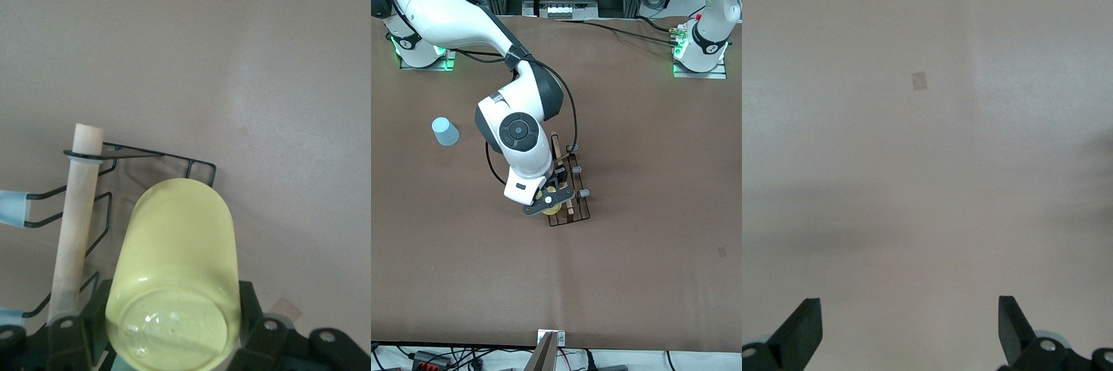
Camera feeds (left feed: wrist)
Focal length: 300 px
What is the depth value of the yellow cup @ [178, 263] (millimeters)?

121 mm

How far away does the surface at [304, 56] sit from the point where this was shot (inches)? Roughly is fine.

11 in

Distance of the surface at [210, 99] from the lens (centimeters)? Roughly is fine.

30 cm

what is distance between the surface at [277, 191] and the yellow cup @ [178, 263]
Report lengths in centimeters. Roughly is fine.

21 cm

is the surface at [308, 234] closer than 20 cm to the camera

no

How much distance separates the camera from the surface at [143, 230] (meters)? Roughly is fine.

0.15 m

